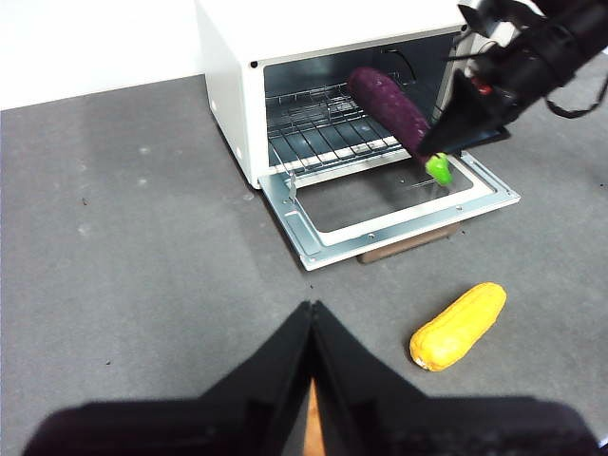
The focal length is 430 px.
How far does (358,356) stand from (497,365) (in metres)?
0.40

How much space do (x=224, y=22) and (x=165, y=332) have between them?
0.34 metres

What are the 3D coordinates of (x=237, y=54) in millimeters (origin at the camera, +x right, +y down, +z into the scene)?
(-76, -178, 441)

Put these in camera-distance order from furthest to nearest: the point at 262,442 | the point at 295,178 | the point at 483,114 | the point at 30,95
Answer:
the point at 30,95 > the point at 295,178 > the point at 483,114 > the point at 262,442

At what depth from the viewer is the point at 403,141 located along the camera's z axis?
53.2 centimetres

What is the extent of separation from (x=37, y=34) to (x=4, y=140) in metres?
0.17

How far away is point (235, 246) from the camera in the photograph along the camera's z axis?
0.53 meters

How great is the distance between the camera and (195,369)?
422 millimetres

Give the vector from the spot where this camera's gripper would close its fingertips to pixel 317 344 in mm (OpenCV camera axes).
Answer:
(1, -2, -19)

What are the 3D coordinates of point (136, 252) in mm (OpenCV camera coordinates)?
(-209, 28, 518)

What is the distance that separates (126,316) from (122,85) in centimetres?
49.4

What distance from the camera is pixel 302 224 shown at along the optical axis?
0.49 metres

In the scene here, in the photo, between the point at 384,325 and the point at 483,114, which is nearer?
the point at 483,114

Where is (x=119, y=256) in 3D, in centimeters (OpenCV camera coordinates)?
(-22.7, 3.4, 51.2)

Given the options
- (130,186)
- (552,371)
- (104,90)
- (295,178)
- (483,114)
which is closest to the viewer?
(483,114)

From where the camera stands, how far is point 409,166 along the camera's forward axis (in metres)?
0.65

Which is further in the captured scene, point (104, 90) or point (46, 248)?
point (104, 90)

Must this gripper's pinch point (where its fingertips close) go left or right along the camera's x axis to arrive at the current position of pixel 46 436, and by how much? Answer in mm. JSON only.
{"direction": "left", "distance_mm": 33}

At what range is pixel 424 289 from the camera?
1.622 ft

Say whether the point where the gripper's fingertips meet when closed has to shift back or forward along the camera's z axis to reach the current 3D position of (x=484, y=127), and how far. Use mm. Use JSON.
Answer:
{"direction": "forward", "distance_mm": 285}

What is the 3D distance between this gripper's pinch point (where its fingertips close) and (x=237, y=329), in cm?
34.7

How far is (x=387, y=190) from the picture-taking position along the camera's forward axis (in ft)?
1.99

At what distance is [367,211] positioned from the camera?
1.897 feet

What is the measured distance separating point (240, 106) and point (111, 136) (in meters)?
0.30

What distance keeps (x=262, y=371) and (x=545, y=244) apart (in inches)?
21.65

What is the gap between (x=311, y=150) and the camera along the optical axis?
62.2 cm

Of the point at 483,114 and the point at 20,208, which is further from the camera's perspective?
the point at 20,208
